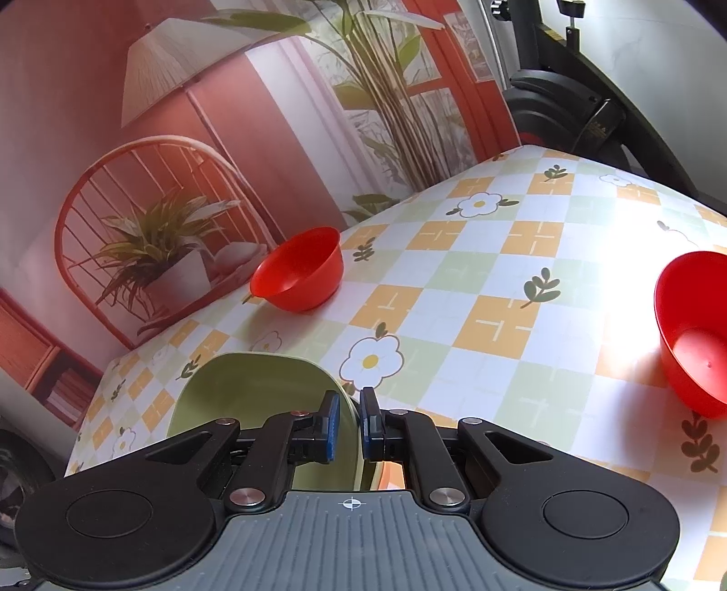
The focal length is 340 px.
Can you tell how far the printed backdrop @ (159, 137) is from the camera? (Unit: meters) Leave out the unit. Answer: 0.423
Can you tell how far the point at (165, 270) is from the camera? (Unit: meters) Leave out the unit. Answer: 0.572
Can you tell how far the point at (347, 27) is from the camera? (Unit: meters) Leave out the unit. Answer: 0.399
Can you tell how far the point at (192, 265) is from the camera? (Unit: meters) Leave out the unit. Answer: 0.584
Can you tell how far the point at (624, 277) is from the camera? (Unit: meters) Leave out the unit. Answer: 0.204
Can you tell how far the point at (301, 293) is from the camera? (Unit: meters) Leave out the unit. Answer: 0.337
